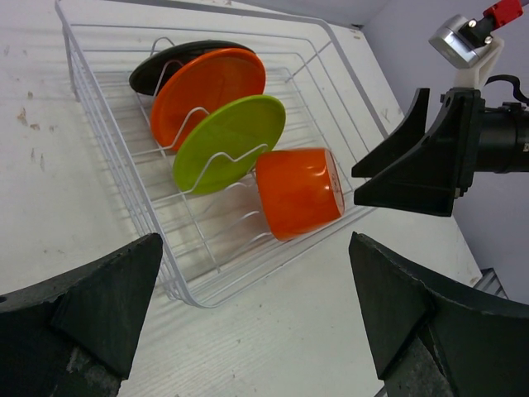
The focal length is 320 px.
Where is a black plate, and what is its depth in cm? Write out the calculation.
Location: (144, 78)
Endpoints: (130, 84), (230, 41)
Apparent span = √((230 − 130)² + (84 − 41)²) = 109 px
Physical span ≈ 11.9 cm
Distance from the camera = focal length × physical span ÷ apparent span = 320 × 11.9 ÷ 109 = 34.9 cm
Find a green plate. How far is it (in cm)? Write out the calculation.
Location: (250, 121)
Endpoints: (180, 189), (274, 98)
Apparent span = √((274 − 180)² + (189 − 98)²) = 131 px
Physical span ≈ 14.3 cm
Distance from the camera = focal length × physical span ÷ apparent span = 320 × 14.3 ÷ 131 = 34.9 cm
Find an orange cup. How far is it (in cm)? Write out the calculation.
Location: (298, 181)
Endpoints: (290, 150), (310, 231)
Apparent span = √((310 − 290)² + (231 − 150)²) = 83 px
Physical span ≈ 9.3 cm
Distance from the camera = focal length × physical span ÷ apparent span = 320 × 9.3 ÷ 83 = 35.9 cm
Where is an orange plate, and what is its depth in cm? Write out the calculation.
Location: (226, 74)
Endpoints: (151, 119), (259, 59)
Apparent span = √((259 − 151)² + (119 − 59)²) = 124 px
Physical span ≈ 13.3 cm
Distance from the camera = focal length × physical span ÷ apparent span = 320 × 13.3 ÷ 124 = 34.3 cm
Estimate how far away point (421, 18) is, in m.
0.804
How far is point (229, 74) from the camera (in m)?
0.353
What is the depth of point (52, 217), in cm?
30.9
